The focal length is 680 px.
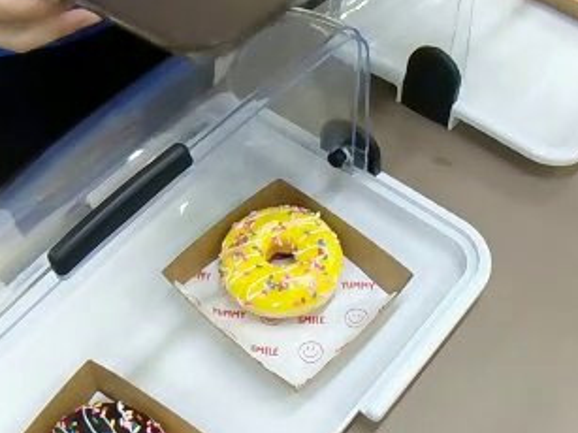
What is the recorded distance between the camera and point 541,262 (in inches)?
21.36

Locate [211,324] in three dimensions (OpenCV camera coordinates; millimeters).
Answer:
(-59, 81, 508)

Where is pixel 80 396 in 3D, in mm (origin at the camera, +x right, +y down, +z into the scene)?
(-147, 123, 450)

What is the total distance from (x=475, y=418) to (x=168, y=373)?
0.227m

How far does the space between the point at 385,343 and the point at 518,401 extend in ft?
0.361

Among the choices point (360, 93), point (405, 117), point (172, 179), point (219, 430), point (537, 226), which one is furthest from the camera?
point (405, 117)

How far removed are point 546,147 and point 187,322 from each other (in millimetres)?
351

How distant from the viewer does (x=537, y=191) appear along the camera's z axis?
0.589 m

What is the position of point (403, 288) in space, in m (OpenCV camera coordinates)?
(0.085, 0.053, 0.499)

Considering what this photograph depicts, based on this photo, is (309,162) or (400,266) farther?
(309,162)

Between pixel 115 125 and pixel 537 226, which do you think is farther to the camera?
pixel 537 226

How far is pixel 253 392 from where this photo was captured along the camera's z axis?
47.5 centimetres

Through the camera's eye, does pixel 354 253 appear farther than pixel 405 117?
No

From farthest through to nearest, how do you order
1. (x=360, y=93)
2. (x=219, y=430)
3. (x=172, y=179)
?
(x=360, y=93) > (x=219, y=430) > (x=172, y=179)

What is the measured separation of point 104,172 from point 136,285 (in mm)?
187

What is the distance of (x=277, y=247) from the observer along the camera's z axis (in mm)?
517

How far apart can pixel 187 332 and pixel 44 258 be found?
0.194m

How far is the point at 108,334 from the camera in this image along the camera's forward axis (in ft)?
1.662

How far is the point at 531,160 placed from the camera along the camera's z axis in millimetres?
610

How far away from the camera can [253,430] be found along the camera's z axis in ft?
1.497

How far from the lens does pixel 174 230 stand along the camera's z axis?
0.564 meters

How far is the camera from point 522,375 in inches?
18.99

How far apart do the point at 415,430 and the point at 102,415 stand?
218mm
